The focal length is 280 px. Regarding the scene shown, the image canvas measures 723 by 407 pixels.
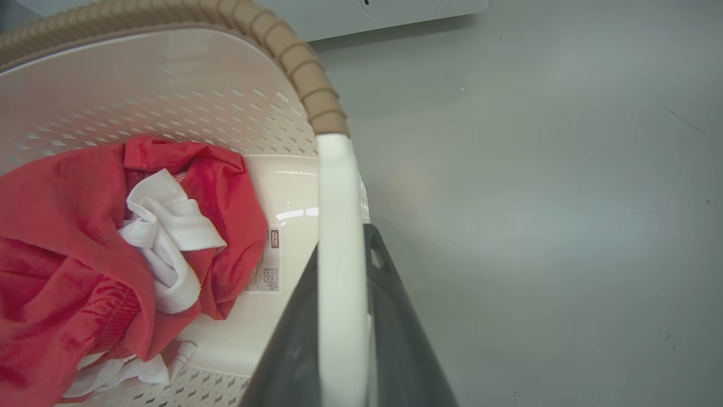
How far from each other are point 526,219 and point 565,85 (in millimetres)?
183

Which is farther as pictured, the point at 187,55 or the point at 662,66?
the point at 662,66

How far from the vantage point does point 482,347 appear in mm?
341

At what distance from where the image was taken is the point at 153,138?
204 millimetres

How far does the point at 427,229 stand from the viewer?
0.35 m

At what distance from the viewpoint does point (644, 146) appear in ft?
1.06

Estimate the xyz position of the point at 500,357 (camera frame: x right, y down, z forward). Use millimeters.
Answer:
(169, 161, 335)

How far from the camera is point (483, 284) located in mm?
349

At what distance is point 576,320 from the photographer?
1.061 ft

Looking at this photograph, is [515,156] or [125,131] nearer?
[125,131]

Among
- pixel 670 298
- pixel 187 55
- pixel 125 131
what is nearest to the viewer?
pixel 187 55

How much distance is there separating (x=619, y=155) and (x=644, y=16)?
0.19 metres

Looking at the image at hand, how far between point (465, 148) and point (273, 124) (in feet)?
0.78

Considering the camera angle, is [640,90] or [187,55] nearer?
[187,55]

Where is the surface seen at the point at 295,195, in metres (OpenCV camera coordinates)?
(-0.056, -0.025, 0.235)

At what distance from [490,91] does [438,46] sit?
0.299 feet

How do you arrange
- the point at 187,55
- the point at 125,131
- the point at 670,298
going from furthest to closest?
the point at 670,298 → the point at 125,131 → the point at 187,55

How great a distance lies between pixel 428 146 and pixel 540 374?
302 mm

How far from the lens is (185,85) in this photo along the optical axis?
0.16 meters

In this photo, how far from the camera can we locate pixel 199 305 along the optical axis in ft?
0.66

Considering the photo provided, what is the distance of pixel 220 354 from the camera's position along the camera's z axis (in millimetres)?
228

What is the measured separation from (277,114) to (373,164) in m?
0.23

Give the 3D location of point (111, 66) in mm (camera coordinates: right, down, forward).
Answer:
(-136, -87, 146)
